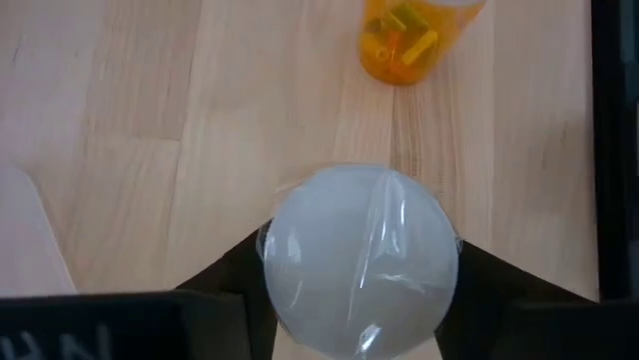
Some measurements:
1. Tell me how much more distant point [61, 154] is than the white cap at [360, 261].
0.078 m
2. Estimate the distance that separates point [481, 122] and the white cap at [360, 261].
0.116 m
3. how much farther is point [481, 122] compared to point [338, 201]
0.078 m
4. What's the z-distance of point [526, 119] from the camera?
0.156 m
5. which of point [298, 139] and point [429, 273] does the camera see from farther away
point [298, 139]
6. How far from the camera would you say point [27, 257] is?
0.144 m
